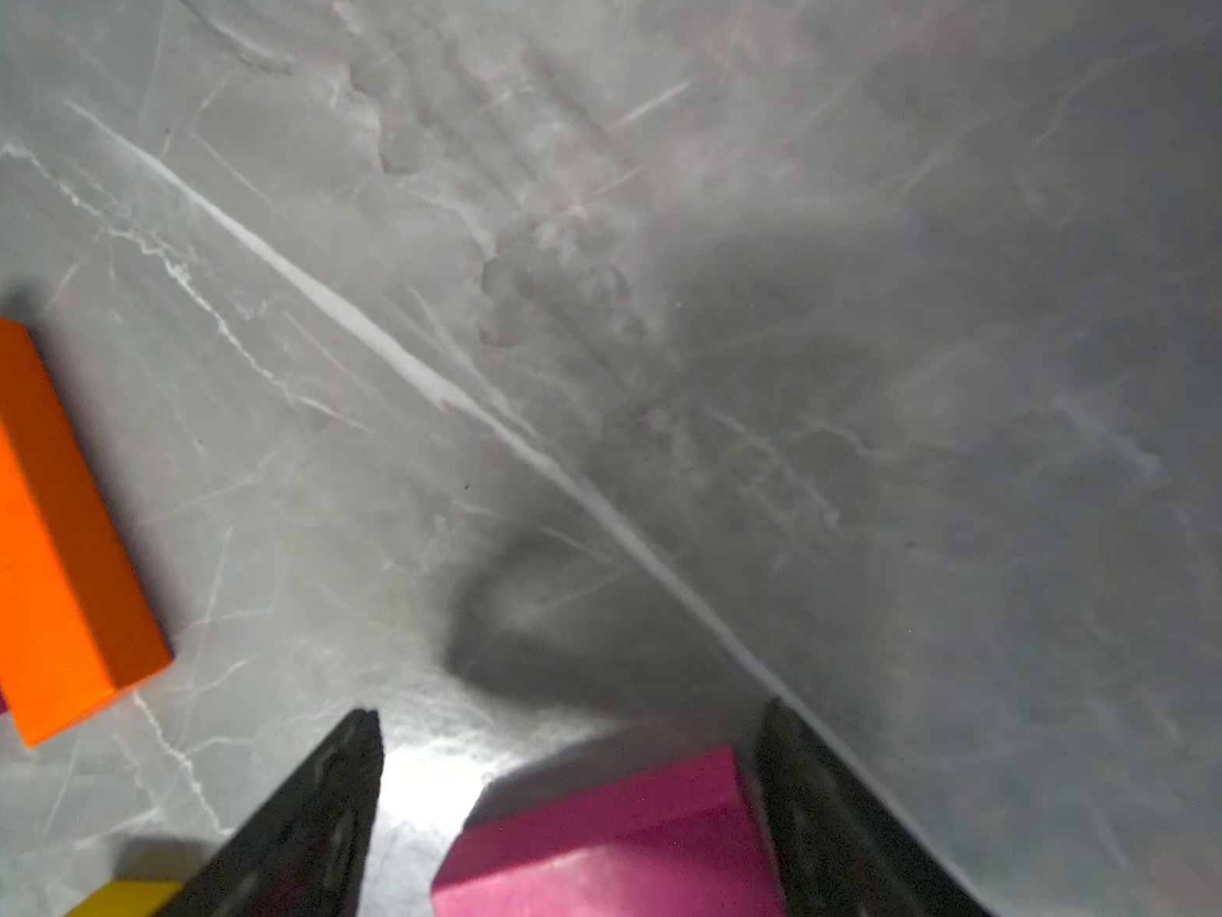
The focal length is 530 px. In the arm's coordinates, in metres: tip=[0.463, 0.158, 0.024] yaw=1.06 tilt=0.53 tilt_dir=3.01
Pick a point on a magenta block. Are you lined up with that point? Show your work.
Magenta block: pixel (652, 847)
Spot straight below the gripper: (561, 716)
Gap right in the picture ≈ 0.018 m
Gap up in the picture ≈ -0.012 m
Picture right, in the arm's axes = (cos(yaw), sin(yaw)) = (cos(1.06), sin(1.06)) = (0.489, 0.872)
Picture up, in the arm's axes = (-sin(yaw), cos(yaw)) = (-0.872, 0.489)
Move = gap right · picture right + gap up · picture up = 0.018 · (0.489, 0.872) + (-0.012) · (-0.872, 0.489) = (0.019, 0.010) m
Target = tip + move = (0.463, 0.158) + (0.019, 0.010) = (0.482, 0.168) m
Length of the move = √(0.019² + 0.010²) = 0.021 m
Lined up (within 0.02 m)? 0.021 ≥ 0.02, so no
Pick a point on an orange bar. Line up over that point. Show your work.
Orange bar: pixel (64, 622)
Spot straight below the gripper: (561, 716)
Gap right in the picture ≈ -0.107 m
Gap up in the picture ≈ 0.013 m
Picture right, in the arm's axes = (cos(yaw), sin(yaw)) = (cos(1.06), sin(1.06)) = (0.489, 0.872)
Picture up, in the arm's axes = (-sin(yaw), cos(yaw)) = (-0.872, 0.489)
Move = gap right · picture right + gap up · picture up = -0.107 · (0.489, 0.872) + 0.013 · (-0.872, 0.489) = (-0.064, -0.087) m
Target = tip + move = (0.463, 0.158) + (-0.064, -0.087) = (0.399, 0.071) m
Length of the move = √((-0.064)² + (-0.087)²) = 0.108 m
Lined up to begin with (within 0.02 m)? 0.108 ≥ 0.02, so no
